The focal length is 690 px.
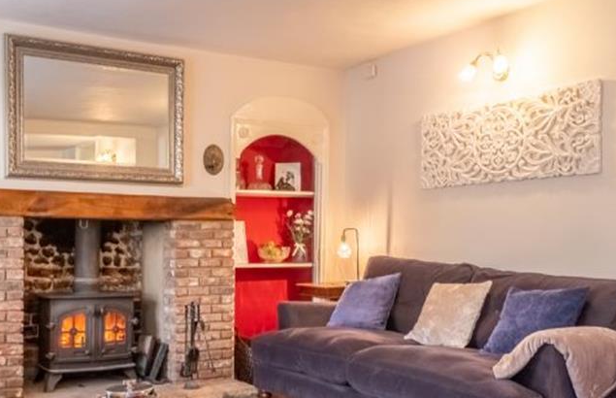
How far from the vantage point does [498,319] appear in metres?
3.79

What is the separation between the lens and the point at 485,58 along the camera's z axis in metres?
4.52

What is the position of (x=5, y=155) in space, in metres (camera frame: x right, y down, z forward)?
(-1.95, -0.28, 4.39)

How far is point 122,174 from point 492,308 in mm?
2634

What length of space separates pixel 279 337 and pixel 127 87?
207 centimetres

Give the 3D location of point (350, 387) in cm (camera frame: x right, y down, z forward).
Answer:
(23, 102, 371)

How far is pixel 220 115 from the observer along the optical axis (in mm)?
5262

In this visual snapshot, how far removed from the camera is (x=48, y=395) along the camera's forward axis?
173 inches

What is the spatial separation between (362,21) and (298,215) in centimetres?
188

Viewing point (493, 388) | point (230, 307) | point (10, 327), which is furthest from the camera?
point (230, 307)

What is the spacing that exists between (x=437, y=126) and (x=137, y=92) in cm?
214

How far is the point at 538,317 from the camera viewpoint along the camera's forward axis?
3.44m

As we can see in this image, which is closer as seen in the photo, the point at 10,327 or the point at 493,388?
the point at 493,388

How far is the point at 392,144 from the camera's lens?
210 inches

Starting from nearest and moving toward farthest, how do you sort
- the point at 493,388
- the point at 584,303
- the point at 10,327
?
the point at 493,388
the point at 584,303
the point at 10,327

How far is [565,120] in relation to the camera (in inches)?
156

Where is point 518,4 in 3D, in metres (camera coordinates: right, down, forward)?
(1.25, -1.15, 4.20)

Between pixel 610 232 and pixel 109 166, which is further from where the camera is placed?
pixel 109 166

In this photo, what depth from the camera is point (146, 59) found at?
4.93m

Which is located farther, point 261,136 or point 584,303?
point 261,136

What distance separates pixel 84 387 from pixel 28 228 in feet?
3.98

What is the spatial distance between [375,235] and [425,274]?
1.04 metres

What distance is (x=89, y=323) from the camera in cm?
468
